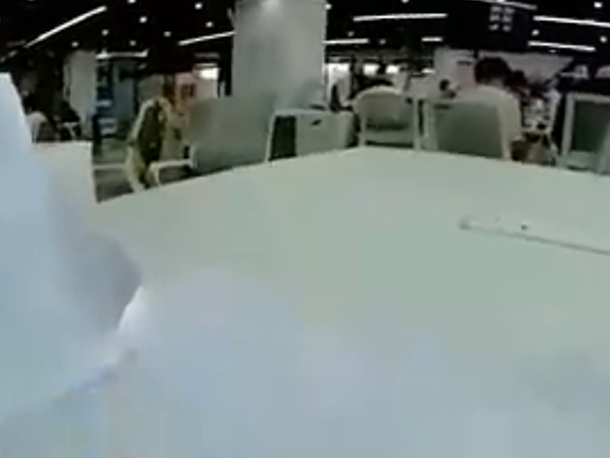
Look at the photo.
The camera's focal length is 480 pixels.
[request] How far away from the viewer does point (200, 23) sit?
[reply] 5.03 metres.
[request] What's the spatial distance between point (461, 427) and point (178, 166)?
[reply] 2.42 metres.
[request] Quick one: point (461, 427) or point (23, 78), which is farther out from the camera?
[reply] Point (23, 78).
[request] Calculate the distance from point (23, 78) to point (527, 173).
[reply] 6.18 metres.
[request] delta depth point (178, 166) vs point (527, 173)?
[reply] 1.64 metres.
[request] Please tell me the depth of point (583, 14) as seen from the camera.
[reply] 4.60 metres.
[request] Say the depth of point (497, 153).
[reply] 2.23 metres.
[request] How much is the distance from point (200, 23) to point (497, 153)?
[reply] 4.07 metres.
